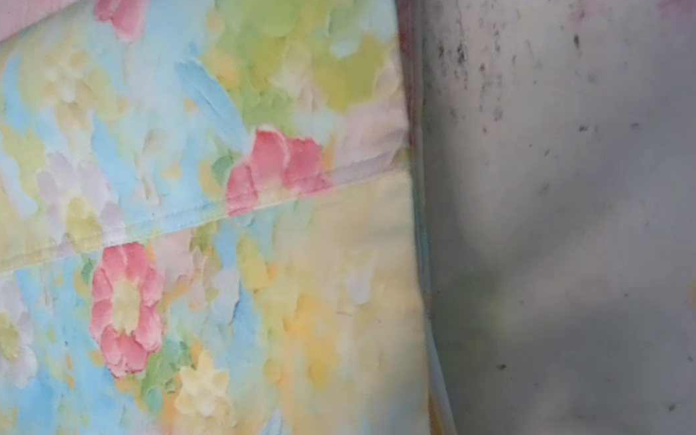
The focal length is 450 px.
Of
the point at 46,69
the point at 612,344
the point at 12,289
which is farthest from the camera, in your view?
the point at 12,289

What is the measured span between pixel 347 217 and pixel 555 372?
0.218ft

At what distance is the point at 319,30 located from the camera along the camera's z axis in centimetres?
12.4

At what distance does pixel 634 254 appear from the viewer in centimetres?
10.2

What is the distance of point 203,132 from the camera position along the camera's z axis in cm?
14.7

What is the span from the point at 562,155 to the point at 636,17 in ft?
0.10

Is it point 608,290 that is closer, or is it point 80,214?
point 608,290

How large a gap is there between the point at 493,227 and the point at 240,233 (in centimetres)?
7.6

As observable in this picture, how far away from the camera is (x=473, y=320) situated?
120 millimetres

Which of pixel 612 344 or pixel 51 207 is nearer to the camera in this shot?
pixel 612 344

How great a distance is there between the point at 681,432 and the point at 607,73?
0.266 ft

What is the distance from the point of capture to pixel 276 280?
0.14 meters

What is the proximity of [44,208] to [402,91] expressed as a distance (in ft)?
0.51

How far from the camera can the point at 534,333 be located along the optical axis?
0.11 meters

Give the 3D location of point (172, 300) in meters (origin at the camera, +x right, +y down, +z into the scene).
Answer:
(-0.060, 0.028, 0.159)

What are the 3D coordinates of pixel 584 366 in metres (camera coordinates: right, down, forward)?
(0.060, 0.035, 0.105)

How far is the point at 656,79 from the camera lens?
0.10 m

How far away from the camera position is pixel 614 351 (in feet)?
0.33

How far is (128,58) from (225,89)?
0.04 m

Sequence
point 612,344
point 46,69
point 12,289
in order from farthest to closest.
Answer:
point 12,289
point 46,69
point 612,344

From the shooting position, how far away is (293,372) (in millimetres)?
129

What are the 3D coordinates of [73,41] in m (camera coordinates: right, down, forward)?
(-0.089, -0.052, 0.166)
